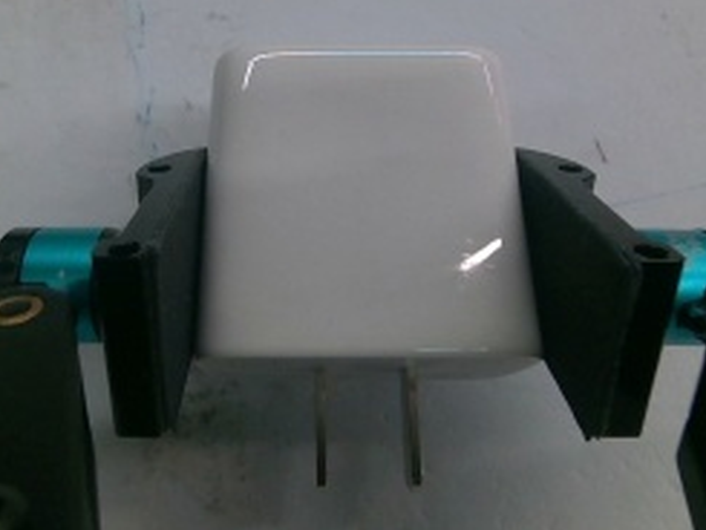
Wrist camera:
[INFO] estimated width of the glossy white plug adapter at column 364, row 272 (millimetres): 40
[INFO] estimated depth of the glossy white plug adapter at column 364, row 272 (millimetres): 77
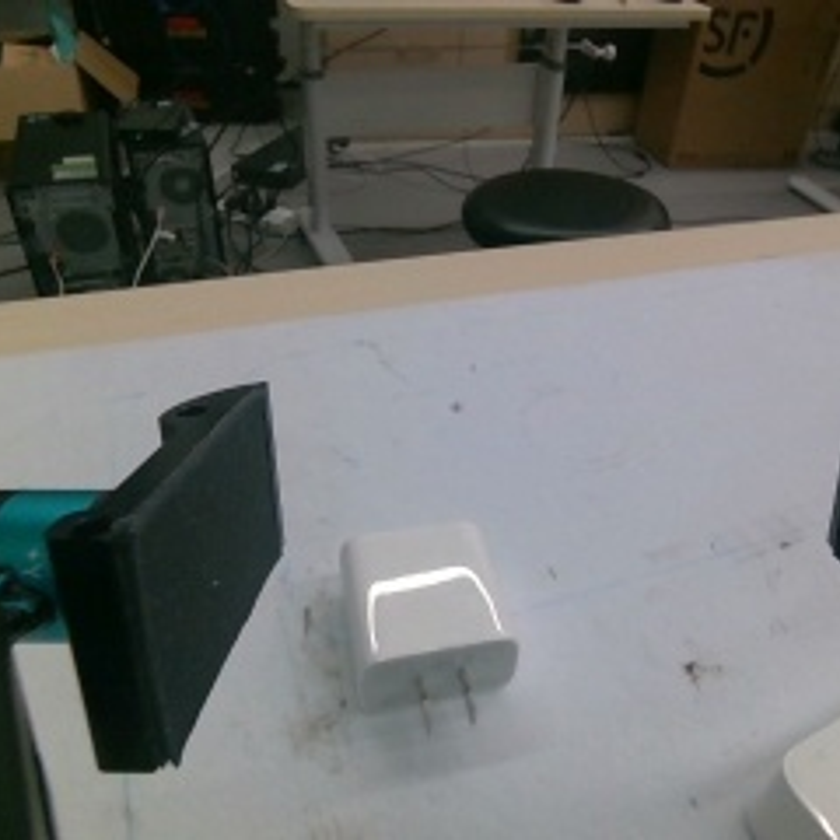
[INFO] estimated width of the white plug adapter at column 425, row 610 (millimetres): 44
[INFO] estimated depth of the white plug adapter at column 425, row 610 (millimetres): 225
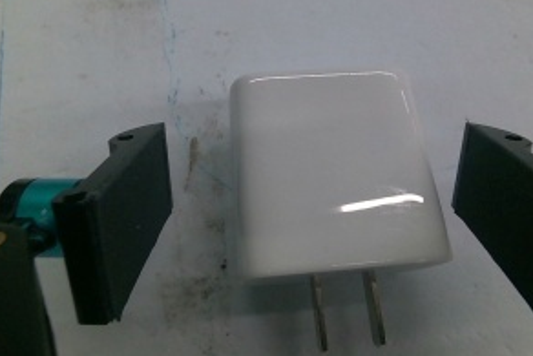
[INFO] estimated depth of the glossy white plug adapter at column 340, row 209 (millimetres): 86
